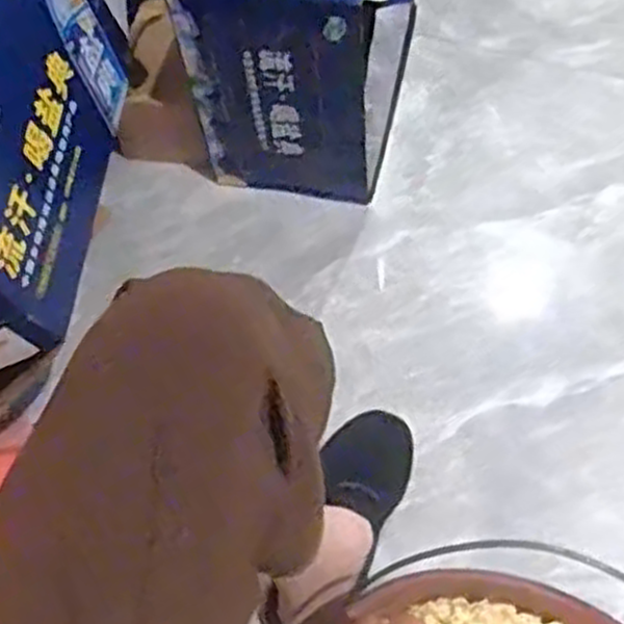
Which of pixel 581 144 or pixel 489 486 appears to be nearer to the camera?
pixel 489 486

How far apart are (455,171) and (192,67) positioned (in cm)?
36.7

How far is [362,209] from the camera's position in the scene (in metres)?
1.004

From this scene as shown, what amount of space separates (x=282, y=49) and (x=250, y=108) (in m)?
0.106

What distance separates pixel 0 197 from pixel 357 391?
0.424 m

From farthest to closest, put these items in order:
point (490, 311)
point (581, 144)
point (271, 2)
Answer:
point (581, 144)
point (490, 311)
point (271, 2)

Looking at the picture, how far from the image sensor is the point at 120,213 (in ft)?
3.433

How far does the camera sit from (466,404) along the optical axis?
2.965 ft

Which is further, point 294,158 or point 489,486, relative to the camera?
point 294,158

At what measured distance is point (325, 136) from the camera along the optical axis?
2.992 feet

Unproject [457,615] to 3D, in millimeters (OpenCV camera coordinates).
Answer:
(109, 230, 674)

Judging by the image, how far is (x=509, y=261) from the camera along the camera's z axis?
98.1 centimetres

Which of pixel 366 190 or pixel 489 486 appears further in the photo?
pixel 366 190

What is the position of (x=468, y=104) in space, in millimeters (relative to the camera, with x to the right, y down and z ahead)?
(206, -275, 1105)

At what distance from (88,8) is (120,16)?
0.386 feet

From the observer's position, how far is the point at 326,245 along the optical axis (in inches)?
39.54

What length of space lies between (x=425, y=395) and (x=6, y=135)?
0.501 metres

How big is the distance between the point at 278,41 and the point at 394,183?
0.286 m

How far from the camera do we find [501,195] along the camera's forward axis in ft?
3.355

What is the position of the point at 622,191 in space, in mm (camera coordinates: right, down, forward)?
(369, -145, 1022)

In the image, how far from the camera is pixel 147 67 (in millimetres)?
968

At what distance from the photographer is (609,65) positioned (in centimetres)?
114.8

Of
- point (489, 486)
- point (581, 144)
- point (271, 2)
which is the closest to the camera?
point (271, 2)
